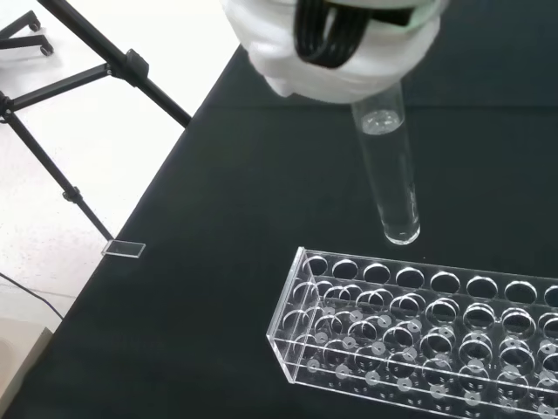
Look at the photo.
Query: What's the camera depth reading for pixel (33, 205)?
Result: The depth is 1.82 metres.
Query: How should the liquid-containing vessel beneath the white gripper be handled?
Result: It should be gripped gently and kept upright to avoid breakage or spillage.
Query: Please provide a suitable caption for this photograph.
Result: A robotic gripper suspends a test tube of clear liquid near a transparent rack on a dark surface.
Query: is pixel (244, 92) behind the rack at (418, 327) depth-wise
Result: Yes.
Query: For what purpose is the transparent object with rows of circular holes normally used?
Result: Holding test tubes upright
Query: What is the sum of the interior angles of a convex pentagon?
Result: The interior angles of a convex pentagon sum to 540 degrees.
